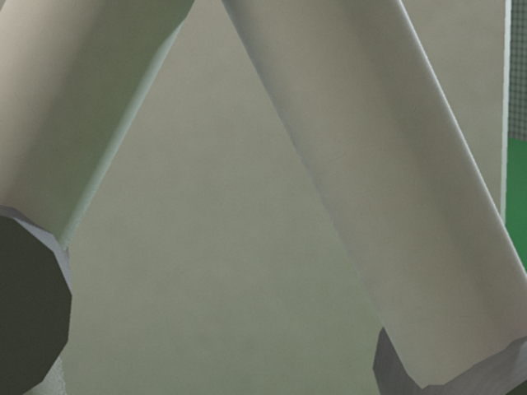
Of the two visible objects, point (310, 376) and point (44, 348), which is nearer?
point (44, 348)

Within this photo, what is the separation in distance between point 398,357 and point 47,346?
14.0 cm

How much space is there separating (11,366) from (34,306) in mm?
23

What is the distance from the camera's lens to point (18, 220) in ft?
0.838

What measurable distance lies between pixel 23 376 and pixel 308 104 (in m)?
0.135

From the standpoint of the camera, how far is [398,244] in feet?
0.901

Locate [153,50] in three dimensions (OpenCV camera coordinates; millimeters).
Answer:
(-38, -51, 272)

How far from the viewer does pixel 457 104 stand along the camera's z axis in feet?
1.827

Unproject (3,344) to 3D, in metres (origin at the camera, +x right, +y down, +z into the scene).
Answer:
(-0.087, 0.049, 0.263)

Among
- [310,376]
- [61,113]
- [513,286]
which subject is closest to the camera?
[61,113]

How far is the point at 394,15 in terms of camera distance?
0.268 metres

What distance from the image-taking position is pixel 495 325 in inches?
10.94

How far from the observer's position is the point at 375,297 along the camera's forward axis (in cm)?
29.4

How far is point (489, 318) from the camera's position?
277 millimetres

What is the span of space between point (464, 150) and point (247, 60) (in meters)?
0.363

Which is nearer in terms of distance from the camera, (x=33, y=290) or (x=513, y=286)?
(x=33, y=290)

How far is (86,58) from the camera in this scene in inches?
10.14

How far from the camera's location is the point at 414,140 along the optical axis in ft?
0.876

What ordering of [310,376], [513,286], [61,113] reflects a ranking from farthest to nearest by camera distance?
[310,376]
[513,286]
[61,113]

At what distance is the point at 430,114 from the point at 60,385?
17.6 centimetres

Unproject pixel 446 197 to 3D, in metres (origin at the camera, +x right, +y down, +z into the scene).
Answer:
(0.063, 0.000, 0.271)

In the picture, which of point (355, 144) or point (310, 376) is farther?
point (310, 376)

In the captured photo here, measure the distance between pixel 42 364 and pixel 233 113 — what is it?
39.6 centimetres
